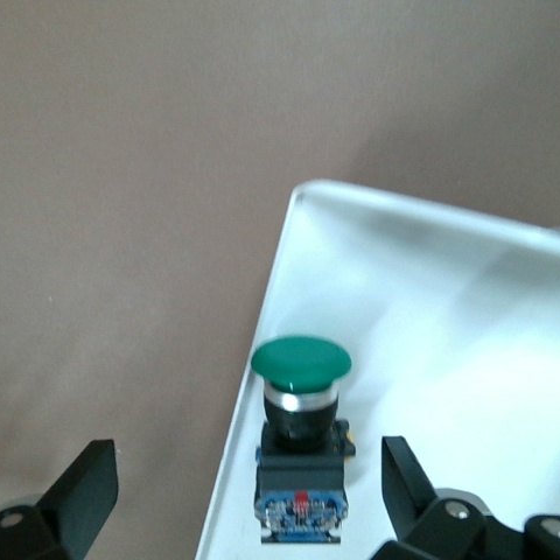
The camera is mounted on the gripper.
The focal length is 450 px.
Q: Tell me how to nudge the arm so it's aiming right at the green button. Report lengths in millimetres. Format: JSON Use signs: + is right and up.
A: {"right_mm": 20, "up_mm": 24}
